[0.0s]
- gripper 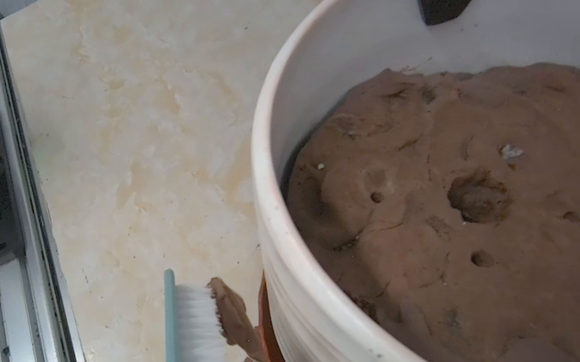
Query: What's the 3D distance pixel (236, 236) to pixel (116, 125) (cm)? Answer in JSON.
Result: {"estimate_cm": 17.0}
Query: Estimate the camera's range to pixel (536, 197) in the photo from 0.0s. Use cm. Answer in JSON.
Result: {"estimate_cm": 20.9}
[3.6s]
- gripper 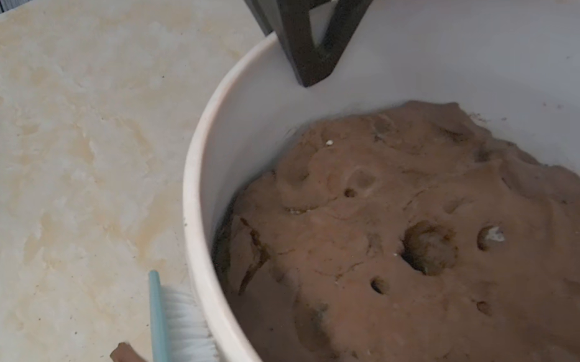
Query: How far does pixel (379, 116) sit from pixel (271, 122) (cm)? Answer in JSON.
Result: {"estimate_cm": 5.6}
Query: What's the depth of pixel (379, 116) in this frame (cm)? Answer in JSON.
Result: {"estimate_cm": 23.8}
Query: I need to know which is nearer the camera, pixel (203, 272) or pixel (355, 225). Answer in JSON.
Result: {"estimate": "pixel (203, 272)"}
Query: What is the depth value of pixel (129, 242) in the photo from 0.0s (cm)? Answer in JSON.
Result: {"estimate_cm": 32.7}
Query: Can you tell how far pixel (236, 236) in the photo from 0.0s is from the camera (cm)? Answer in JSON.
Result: {"estimate_cm": 33.1}
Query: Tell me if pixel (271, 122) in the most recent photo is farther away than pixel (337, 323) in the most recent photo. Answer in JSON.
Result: {"estimate": true}
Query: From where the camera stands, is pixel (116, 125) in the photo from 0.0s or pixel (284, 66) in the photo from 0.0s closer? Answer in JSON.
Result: {"estimate": "pixel (284, 66) in the photo from 0.0s"}
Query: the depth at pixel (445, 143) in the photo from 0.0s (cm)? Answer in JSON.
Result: {"estimate_cm": 22.1}
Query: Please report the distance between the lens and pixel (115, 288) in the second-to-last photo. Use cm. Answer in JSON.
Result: {"estimate_cm": 30.6}
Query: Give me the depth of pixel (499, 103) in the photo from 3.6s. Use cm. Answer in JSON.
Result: {"estimate_cm": 24.0}
